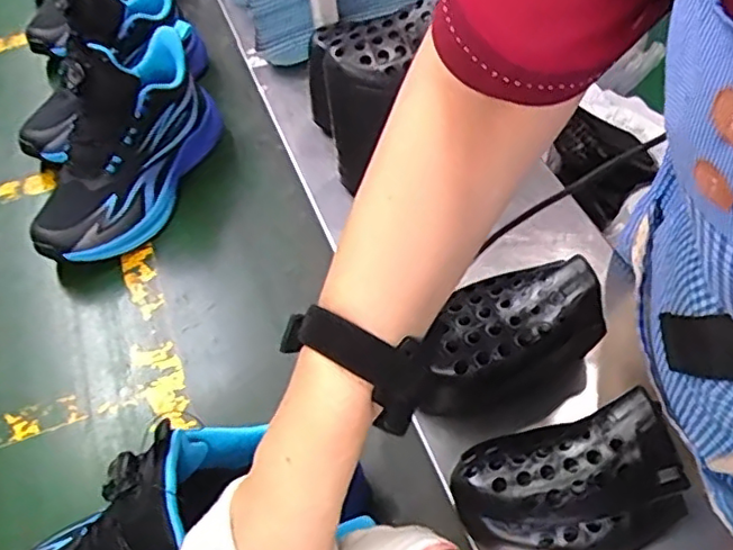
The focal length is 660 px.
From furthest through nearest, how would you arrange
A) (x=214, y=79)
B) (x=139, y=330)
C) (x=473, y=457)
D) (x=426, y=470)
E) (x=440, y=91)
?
1. (x=214, y=79)
2. (x=139, y=330)
3. (x=426, y=470)
4. (x=473, y=457)
5. (x=440, y=91)

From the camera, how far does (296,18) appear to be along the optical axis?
0.74m

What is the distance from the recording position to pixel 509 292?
1.516 feet

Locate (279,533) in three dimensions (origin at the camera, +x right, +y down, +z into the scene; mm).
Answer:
(-39, 118, 300)

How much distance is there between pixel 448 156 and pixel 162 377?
382 mm

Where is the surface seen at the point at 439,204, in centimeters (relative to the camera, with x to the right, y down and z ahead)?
(3.3, -3.2, 29.9)

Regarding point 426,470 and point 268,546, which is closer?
point 268,546

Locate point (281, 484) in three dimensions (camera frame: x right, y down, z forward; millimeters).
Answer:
(-38, 95, 301)

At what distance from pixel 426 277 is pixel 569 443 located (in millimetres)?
184

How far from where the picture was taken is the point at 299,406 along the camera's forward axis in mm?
308

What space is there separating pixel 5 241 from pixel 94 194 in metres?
0.14

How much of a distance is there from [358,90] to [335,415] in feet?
1.10

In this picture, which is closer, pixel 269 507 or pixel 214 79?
pixel 269 507

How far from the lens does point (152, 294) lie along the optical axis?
64.2 centimetres

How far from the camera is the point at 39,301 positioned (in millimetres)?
671

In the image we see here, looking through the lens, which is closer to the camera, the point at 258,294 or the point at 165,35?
the point at 258,294

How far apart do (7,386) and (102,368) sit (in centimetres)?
8.2

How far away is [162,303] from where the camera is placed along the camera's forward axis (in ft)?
2.08

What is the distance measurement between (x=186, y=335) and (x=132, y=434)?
0.321 ft

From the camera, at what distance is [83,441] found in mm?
556

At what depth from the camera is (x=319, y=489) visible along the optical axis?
11.76 inches

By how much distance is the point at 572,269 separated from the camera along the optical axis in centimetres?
44.4

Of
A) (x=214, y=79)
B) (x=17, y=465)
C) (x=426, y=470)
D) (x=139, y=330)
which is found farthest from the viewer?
(x=214, y=79)
